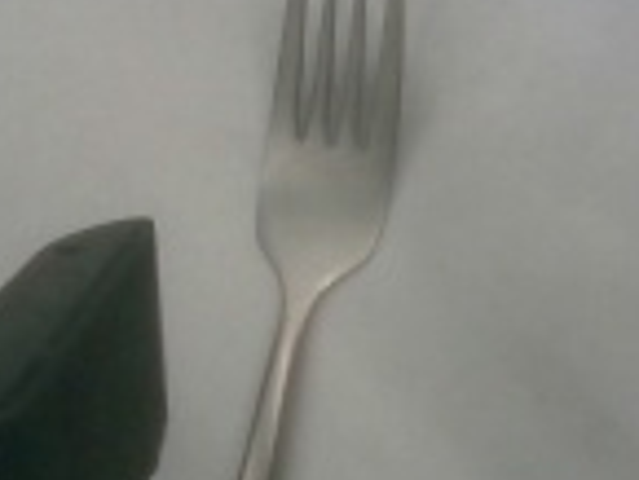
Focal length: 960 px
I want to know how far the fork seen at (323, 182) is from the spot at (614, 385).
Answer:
about 2.5 in
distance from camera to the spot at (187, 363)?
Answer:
about 6.9 in
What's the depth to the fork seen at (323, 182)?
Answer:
about 7.0 in
